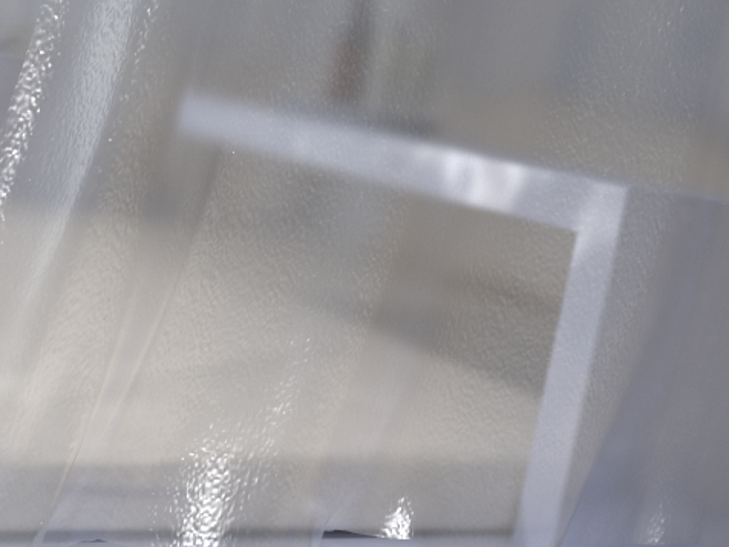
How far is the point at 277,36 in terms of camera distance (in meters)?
1.22

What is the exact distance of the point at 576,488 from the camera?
150 centimetres

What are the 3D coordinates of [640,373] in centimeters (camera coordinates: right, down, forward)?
(30, 11, 152)

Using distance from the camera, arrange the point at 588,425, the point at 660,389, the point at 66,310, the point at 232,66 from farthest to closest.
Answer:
1. the point at 660,389
2. the point at 588,425
3. the point at 232,66
4. the point at 66,310

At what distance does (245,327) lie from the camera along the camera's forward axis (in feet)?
4.12

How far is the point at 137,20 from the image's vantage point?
3.58ft

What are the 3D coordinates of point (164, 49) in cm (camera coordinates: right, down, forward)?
(-16, -18, 110)

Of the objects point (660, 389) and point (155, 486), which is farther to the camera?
point (660, 389)

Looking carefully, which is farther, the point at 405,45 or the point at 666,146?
the point at 666,146

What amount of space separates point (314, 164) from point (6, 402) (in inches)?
14.1

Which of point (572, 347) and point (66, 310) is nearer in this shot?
point (66, 310)

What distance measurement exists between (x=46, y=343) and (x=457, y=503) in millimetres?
529

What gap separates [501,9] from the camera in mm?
1344

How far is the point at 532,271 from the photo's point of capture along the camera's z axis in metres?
1.46

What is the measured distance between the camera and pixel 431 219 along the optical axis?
4.37 ft

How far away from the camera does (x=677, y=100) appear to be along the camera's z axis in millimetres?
1456

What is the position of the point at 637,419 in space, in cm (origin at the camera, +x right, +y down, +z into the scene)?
(30, 16, 158)

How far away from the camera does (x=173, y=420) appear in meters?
1.25

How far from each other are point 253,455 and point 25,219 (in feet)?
1.01

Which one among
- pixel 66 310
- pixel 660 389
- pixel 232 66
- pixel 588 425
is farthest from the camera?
pixel 660 389

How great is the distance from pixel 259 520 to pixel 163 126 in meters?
0.38

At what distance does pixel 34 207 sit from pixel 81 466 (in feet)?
0.78

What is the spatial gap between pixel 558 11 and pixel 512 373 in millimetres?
379
